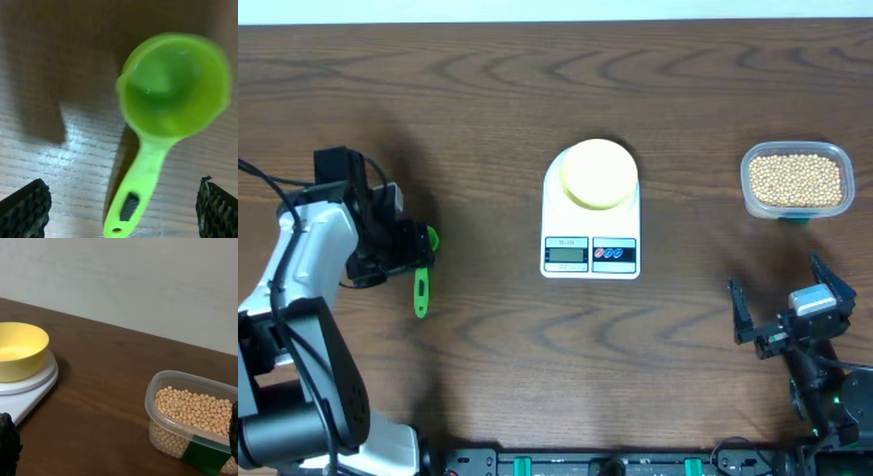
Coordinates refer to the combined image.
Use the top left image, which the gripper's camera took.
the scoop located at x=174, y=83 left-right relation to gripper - Right.
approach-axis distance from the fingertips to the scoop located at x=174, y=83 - 0.04 meters.
